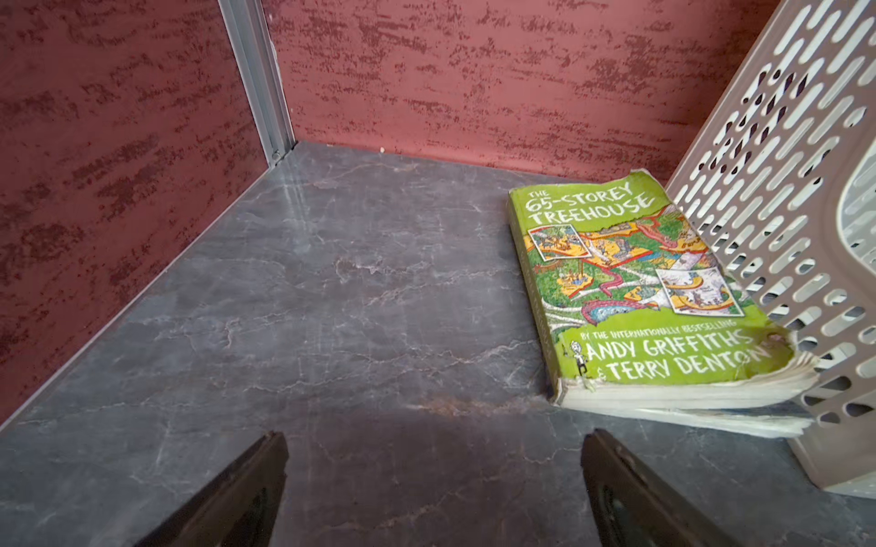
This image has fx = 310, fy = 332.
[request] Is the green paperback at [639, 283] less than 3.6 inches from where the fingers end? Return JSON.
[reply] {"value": false}
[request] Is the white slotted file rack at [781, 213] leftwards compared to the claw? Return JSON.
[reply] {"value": false}
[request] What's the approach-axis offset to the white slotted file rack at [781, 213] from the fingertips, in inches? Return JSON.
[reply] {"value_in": 5.7}
